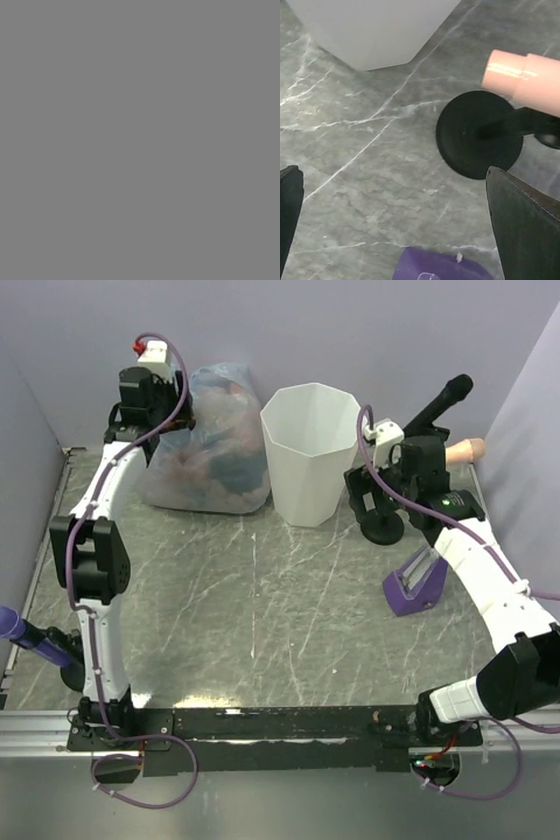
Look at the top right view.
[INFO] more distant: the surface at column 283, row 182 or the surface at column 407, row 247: the surface at column 407, row 247
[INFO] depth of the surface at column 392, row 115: 40 centimeters
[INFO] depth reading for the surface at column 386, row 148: 39 centimeters
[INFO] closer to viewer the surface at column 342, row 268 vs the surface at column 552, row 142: the surface at column 552, row 142
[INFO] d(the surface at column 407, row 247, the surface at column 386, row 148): 12 centimeters
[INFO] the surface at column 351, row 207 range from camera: 38 centimeters
